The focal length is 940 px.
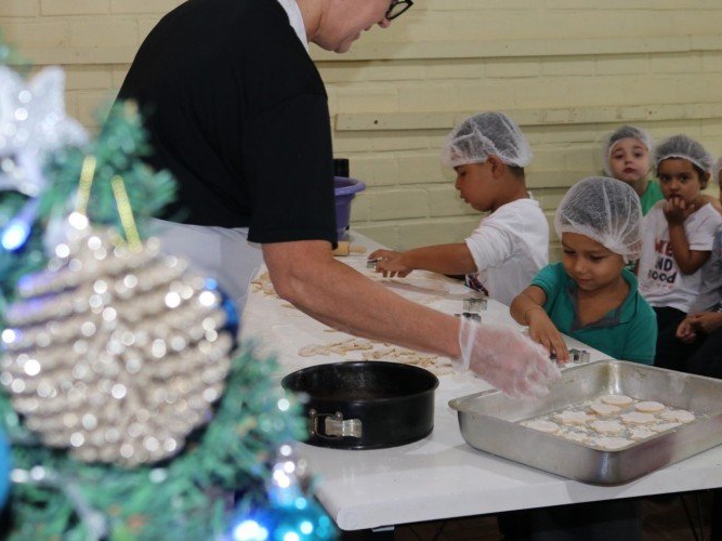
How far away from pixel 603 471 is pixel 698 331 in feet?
7.72

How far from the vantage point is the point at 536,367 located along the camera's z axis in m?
1.72

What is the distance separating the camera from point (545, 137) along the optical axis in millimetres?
4640

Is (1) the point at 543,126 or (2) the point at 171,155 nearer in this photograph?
(2) the point at 171,155

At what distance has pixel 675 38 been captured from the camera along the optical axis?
4.76m

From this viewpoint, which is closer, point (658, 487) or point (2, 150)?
point (2, 150)

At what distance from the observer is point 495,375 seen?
1.73 m

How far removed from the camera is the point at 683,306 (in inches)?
155

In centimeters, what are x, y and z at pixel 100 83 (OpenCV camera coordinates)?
(-111, -79, 401)

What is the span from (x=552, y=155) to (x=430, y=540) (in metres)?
2.23

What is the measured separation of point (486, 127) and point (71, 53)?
1802 mm

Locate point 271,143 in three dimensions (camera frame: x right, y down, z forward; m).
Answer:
(-0.14, -0.20, 1.51)

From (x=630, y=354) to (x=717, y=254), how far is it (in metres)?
1.48

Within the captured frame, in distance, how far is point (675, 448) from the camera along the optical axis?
66.0 inches

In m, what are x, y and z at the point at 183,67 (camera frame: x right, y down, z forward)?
(-0.30, -0.35, 1.60)

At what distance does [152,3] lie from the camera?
13.2 feet

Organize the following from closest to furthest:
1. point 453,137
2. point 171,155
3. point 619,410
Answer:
point 171,155, point 619,410, point 453,137

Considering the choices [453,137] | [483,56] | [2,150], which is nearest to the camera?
[2,150]

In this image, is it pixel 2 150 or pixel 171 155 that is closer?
pixel 2 150

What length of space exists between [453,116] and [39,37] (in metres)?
1.86

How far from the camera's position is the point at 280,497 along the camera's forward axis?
687 mm

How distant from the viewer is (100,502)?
0.57 meters

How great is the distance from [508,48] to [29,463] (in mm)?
4184
